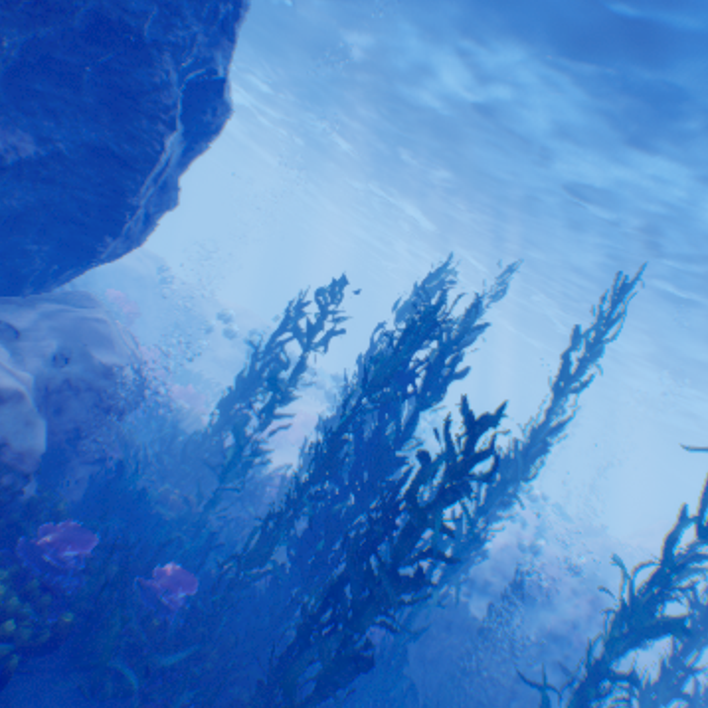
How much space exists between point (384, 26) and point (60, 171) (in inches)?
425

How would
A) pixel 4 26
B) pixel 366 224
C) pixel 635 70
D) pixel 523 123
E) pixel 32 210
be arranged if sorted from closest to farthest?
pixel 4 26 → pixel 32 210 → pixel 635 70 → pixel 523 123 → pixel 366 224

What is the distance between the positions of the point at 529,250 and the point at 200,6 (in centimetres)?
2154

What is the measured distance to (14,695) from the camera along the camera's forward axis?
749 cm

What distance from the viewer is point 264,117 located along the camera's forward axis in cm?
3515

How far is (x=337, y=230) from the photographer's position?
202 feet

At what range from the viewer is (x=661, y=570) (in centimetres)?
822

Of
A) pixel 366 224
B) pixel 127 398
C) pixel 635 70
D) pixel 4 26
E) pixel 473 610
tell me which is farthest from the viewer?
pixel 366 224

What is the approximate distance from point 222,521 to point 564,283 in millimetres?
21750

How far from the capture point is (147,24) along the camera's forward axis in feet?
27.1

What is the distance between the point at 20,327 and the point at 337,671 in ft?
21.2

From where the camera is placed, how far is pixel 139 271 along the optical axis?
27.8 m

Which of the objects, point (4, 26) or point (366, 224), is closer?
point (4, 26)

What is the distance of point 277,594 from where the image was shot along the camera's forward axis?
9.68m

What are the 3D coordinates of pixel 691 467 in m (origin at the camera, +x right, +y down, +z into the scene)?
(34.36, 11.25, 64.92)

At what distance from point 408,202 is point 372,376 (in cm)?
2586

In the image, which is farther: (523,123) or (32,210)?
(523,123)

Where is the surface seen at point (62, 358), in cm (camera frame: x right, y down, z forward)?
(-434, 2, 957)

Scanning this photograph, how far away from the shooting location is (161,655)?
327 inches

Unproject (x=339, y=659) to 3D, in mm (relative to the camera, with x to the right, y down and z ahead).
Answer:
(-161, 3462, 7629)

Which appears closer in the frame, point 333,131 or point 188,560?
point 188,560

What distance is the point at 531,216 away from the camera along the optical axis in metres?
23.4

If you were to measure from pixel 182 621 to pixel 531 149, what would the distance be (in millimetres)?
15089
